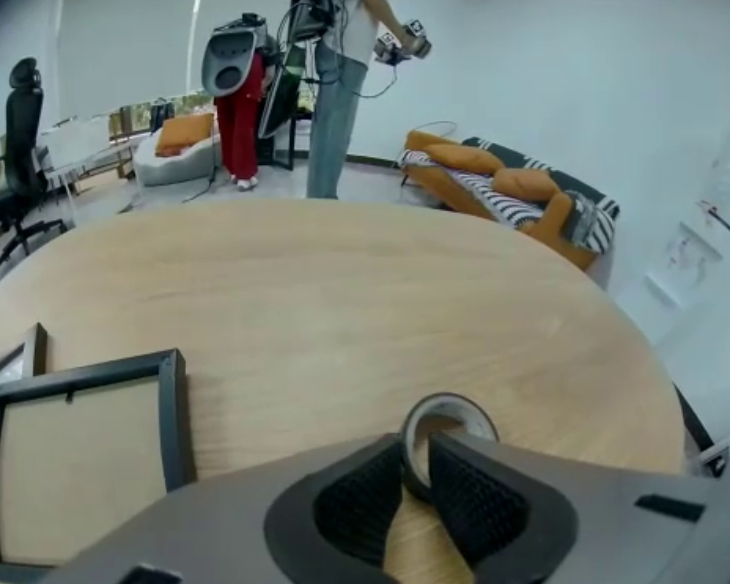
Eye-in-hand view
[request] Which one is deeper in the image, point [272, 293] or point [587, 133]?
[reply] point [587, 133]
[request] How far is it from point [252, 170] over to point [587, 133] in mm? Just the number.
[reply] 2234
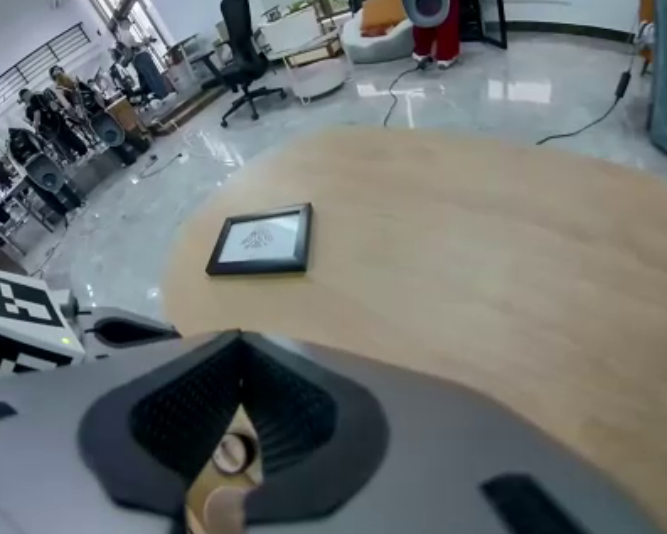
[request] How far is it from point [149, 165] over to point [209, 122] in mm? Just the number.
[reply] 809
